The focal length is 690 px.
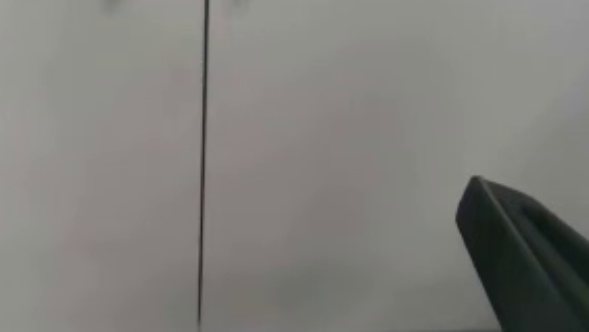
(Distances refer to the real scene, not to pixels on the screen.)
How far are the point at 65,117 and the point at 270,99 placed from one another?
14.3 cm

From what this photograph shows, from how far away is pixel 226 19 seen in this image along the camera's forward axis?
43.3cm

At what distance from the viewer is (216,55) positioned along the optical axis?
0.450 meters

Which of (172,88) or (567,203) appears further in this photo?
(567,203)

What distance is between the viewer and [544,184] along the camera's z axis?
58.6 cm

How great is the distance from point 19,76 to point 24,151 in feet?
0.217

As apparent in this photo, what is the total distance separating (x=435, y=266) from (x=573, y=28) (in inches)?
9.36

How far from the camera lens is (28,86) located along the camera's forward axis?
1.451 feet

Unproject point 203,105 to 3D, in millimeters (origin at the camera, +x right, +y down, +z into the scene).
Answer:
(-65, -42, 483)

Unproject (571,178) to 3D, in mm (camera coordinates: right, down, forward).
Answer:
(211, 12, 585)

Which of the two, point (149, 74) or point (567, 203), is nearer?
point (149, 74)

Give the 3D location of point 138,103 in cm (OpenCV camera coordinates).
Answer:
(-10.8, -4.4, 46.9)

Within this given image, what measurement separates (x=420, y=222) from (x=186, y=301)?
21.6 centimetres

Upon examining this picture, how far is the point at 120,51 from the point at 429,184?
26.1 centimetres

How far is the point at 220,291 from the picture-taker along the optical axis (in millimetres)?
610

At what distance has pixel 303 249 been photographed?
1.932ft

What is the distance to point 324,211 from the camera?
22.12 inches

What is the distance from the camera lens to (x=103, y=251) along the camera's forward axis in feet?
1.858

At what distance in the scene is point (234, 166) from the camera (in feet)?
1.700

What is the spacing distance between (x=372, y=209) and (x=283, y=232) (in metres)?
0.073
